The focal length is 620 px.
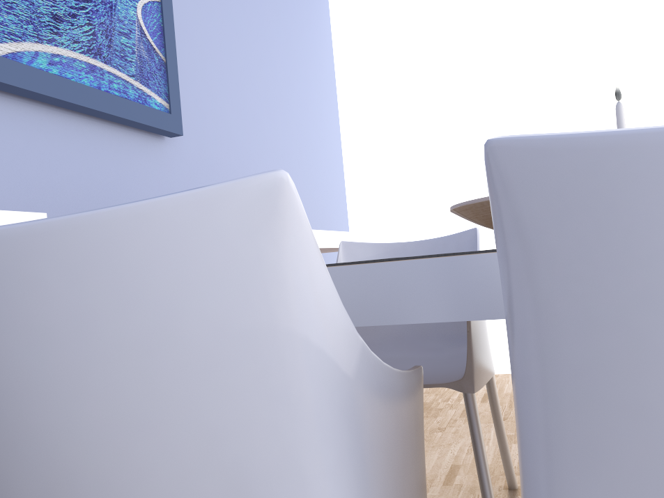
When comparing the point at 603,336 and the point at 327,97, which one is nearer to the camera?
the point at 603,336

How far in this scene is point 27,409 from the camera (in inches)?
18.4

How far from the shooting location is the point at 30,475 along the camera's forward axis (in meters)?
0.48

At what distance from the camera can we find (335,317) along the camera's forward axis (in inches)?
19.4

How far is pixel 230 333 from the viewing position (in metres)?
0.44

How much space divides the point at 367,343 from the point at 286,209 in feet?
4.95

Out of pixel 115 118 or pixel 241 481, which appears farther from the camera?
pixel 115 118

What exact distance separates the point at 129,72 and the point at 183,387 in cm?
159

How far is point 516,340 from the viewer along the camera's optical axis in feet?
1.37

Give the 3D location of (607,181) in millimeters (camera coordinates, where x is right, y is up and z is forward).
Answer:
(152, 37, 341)

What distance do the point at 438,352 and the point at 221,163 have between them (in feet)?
3.82

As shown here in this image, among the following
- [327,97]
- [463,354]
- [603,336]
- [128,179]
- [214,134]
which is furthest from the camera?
[327,97]

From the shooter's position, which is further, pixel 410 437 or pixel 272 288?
pixel 410 437

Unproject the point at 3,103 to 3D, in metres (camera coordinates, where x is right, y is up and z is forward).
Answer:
(-0.78, 0.35, 1.47)

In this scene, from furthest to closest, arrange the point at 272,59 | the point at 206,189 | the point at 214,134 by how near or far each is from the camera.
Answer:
the point at 272,59 → the point at 214,134 → the point at 206,189

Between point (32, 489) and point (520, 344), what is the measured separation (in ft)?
1.28

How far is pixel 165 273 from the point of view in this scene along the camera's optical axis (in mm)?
433

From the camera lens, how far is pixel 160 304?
1.43ft

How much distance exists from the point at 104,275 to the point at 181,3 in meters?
2.09

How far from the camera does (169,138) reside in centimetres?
211

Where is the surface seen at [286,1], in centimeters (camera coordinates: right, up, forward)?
(-24, 130, 325)

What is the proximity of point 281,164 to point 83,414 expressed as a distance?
8.50ft

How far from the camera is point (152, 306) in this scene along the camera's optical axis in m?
0.44
